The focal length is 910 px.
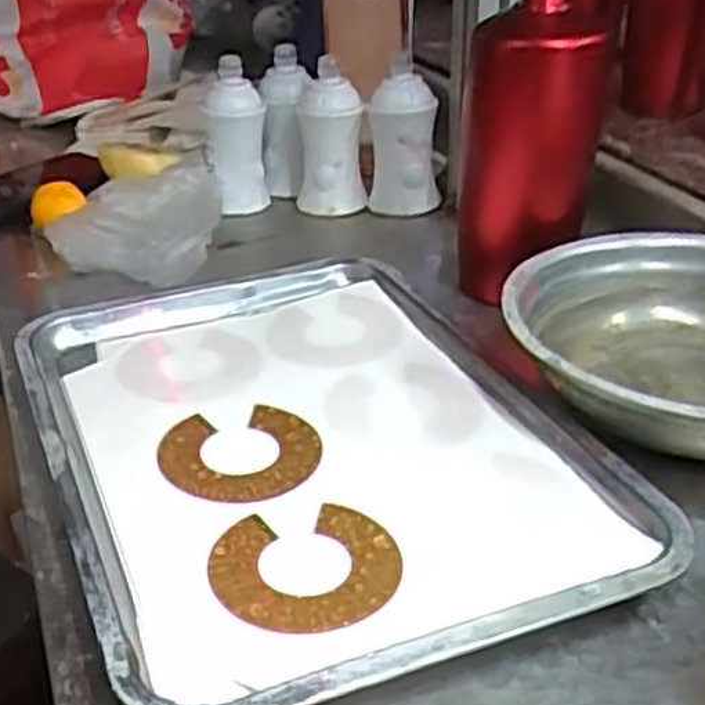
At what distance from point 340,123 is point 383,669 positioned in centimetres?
53.0

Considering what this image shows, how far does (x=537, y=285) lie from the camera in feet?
1.835

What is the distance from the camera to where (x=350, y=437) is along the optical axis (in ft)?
1.594

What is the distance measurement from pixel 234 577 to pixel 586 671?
0.151 m

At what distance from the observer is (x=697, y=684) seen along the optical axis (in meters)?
0.357

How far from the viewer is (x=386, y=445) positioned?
1.566 feet

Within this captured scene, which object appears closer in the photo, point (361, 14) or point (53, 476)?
point (53, 476)

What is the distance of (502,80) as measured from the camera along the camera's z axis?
58.5 cm

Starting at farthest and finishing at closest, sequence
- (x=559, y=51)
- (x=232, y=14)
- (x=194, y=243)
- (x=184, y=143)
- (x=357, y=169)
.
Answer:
(x=232, y=14) > (x=184, y=143) > (x=357, y=169) > (x=194, y=243) > (x=559, y=51)

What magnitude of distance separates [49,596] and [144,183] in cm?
44.8

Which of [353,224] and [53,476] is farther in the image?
[353,224]

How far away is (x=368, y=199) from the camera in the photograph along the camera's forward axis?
2.637ft

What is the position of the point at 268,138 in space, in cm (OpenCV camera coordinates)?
(-7.2, -18.1, 79.3)

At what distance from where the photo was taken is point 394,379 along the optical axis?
53.0 centimetres

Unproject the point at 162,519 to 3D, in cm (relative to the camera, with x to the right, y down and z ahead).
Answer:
(-9.8, 8.6, 46.1)

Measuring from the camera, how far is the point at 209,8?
1.296m

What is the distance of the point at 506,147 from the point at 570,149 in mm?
46

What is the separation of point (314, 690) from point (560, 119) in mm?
407

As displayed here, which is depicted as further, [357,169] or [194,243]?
[357,169]

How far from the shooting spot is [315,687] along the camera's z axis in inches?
12.76

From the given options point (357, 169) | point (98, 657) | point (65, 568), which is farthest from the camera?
point (357, 169)

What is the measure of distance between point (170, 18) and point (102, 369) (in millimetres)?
672

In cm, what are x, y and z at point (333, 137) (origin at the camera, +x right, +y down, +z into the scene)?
(-1.6, -17.5, 76.7)
